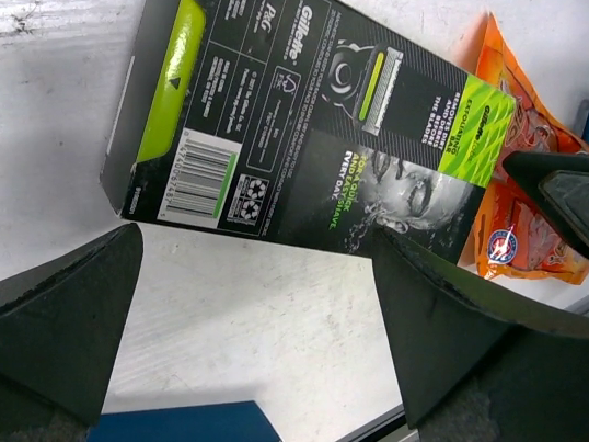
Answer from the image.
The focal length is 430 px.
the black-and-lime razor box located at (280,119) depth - 15.8 centimetres
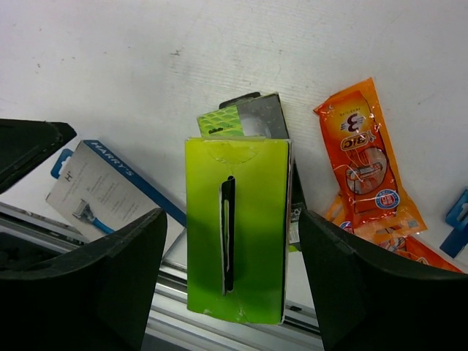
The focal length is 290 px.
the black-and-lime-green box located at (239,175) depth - 14.4 centimetres
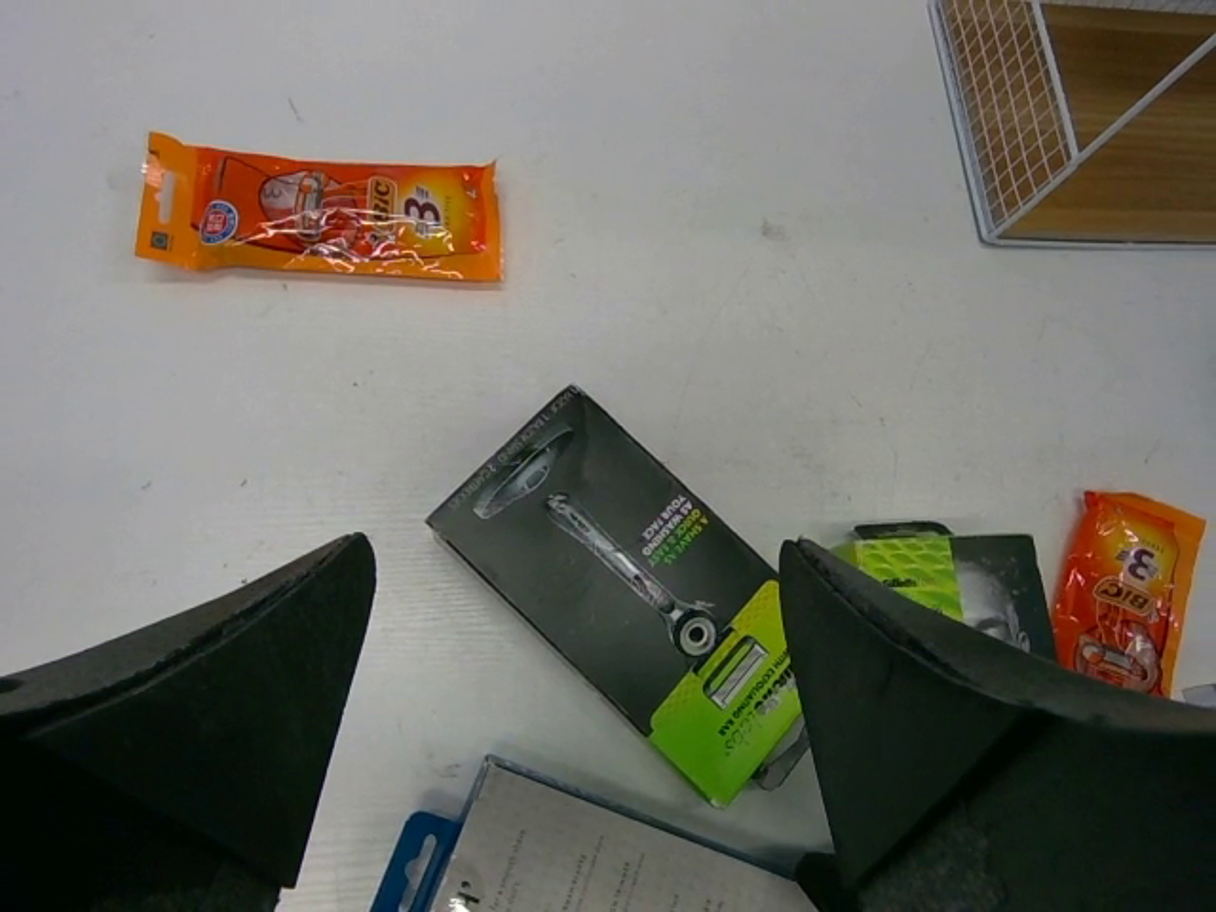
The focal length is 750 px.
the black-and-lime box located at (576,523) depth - 34.2 centimetres
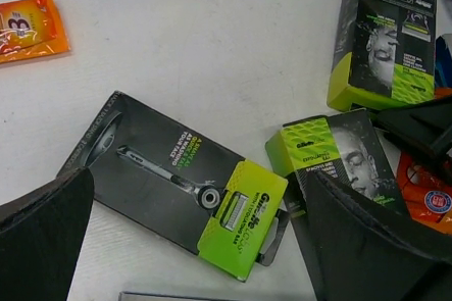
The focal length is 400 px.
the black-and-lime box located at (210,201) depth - 35.0 centimetres
